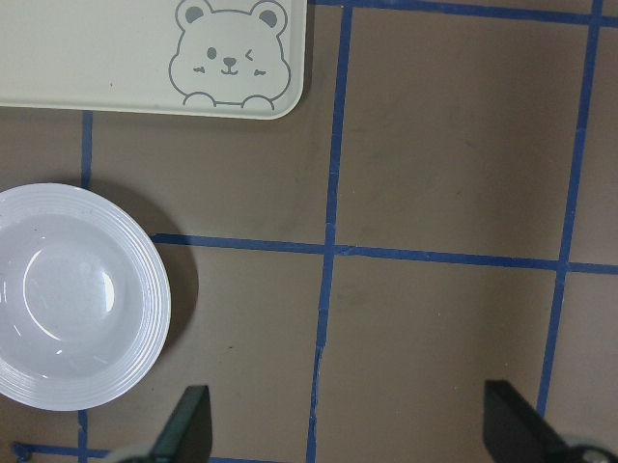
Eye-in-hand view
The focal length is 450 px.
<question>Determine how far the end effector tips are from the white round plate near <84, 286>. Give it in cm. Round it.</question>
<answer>37 centimetres</answer>
